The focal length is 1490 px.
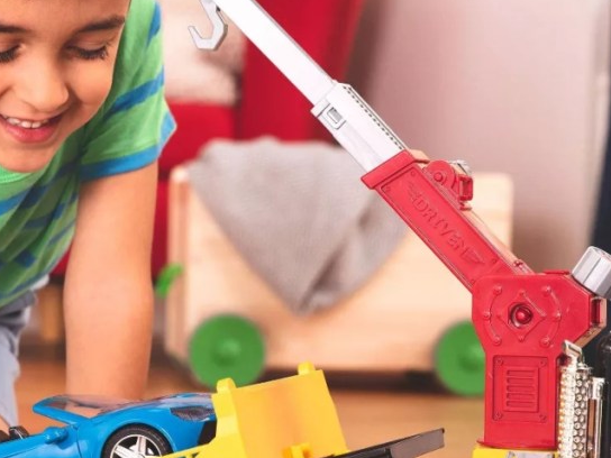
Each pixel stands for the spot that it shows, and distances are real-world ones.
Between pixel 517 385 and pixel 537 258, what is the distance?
1824 millimetres

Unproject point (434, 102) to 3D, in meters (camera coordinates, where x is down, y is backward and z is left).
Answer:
(-0.24, -2.80, -0.24)

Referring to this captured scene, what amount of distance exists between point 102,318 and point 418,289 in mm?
1164

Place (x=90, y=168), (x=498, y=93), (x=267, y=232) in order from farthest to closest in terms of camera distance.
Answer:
1. (x=498, y=93)
2. (x=267, y=232)
3. (x=90, y=168)

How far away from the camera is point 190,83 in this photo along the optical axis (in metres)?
2.70

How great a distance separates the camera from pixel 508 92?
2.69m

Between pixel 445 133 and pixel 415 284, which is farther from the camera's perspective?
pixel 445 133

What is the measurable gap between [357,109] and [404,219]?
7 cm

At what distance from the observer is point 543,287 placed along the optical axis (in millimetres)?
823

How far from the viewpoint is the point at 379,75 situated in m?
2.89

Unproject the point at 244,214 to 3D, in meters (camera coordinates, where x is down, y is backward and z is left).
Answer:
(-0.02, -2.28, 0.09)

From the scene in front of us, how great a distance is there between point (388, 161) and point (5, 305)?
605 mm

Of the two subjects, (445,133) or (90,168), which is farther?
(445,133)

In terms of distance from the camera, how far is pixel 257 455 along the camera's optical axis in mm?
856

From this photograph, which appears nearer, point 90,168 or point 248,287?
point 90,168

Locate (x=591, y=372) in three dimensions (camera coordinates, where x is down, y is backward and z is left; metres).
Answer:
(0.08, -0.82, -0.16)

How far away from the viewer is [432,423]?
1941 mm

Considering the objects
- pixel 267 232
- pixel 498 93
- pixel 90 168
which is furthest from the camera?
pixel 498 93

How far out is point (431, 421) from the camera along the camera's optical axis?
196cm

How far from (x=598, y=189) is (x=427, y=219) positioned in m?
1.54

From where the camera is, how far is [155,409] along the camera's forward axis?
905 millimetres

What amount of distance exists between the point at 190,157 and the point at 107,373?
1.44 metres

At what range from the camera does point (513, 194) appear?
267 centimetres
